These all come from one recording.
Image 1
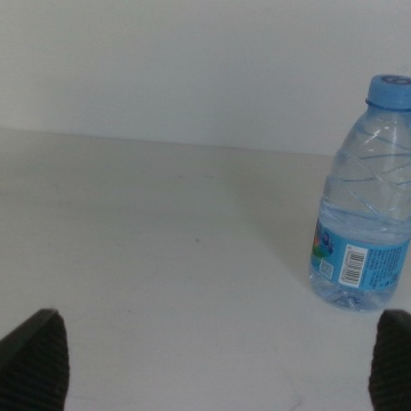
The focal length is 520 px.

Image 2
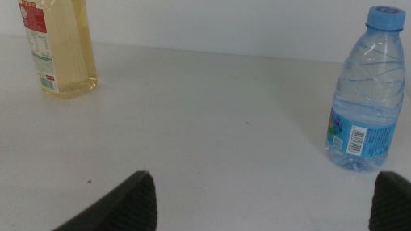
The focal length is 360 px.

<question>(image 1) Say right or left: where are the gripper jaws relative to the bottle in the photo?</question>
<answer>Left.</answer>
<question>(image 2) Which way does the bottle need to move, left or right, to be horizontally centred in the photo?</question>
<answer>Left.</answer>
